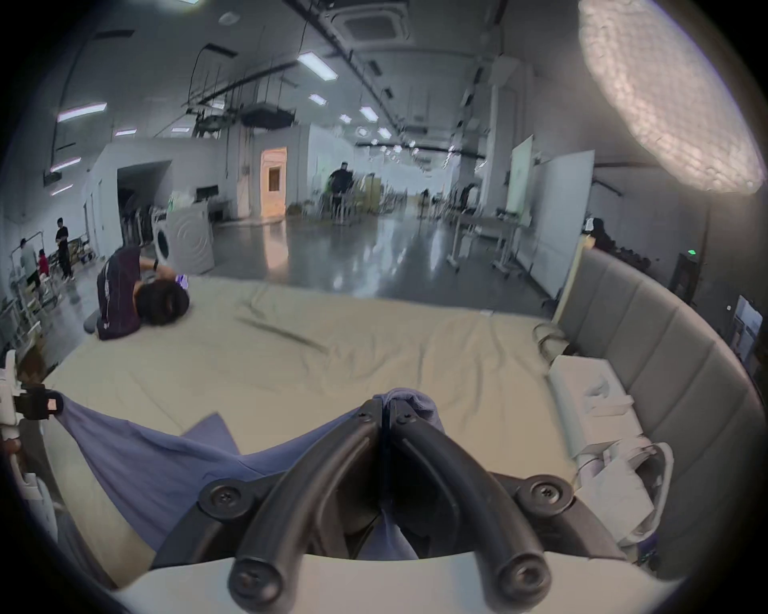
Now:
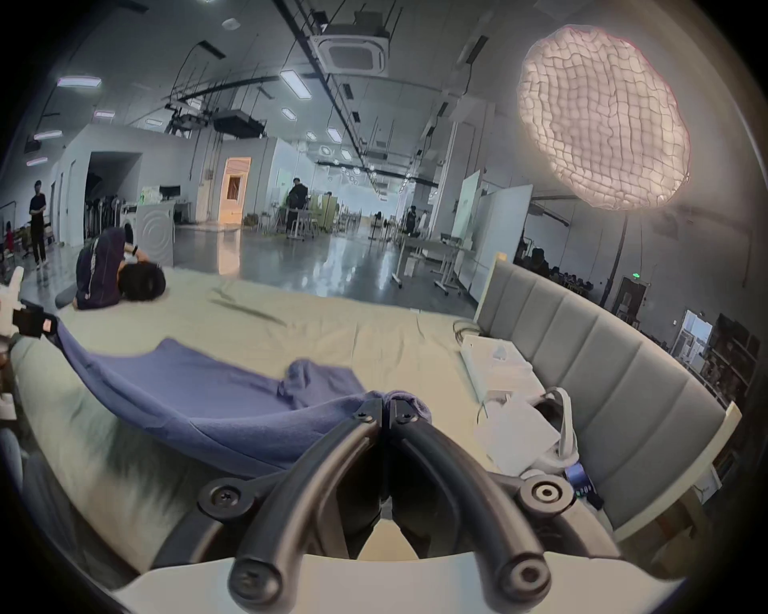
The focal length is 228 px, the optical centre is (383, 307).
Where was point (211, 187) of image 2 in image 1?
[249, 182]
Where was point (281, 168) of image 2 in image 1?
[318, 154]
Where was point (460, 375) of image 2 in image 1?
[552, 415]
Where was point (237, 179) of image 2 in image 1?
[276, 170]
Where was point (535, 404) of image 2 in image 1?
[636, 467]
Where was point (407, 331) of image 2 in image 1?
[483, 350]
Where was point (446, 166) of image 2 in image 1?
[491, 135]
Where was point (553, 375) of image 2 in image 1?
[655, 410]
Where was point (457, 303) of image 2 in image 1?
[518, 287]
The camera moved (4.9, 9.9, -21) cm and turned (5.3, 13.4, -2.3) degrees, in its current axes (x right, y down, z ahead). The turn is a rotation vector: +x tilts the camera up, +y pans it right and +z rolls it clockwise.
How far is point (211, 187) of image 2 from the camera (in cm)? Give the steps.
Same point in image 1: (249, 182)
Lens distortion: too large to triangulate
Depth ≈ 533.6 cm
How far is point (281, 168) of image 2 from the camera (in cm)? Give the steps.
Same point in image 1: (318, 154)
Lens distortion: too large to triangulate
Depth ≈ 586.7 cm
